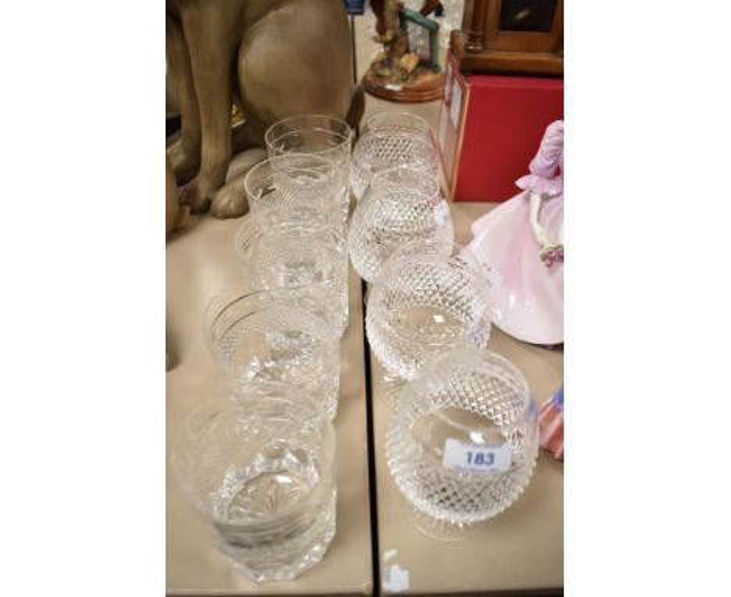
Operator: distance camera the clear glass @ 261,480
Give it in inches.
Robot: Somewhere near 21.4 in.
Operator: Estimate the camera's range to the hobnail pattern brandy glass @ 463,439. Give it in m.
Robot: Around 0.485 m.
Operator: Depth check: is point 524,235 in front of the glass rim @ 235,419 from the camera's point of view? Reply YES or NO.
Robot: NO
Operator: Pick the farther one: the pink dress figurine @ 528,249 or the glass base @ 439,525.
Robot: My answer is the pink dress figurine.
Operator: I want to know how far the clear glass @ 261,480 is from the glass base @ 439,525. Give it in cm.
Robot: They're about 10.3 cm apart.
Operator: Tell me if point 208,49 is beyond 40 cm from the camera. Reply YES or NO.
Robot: YES
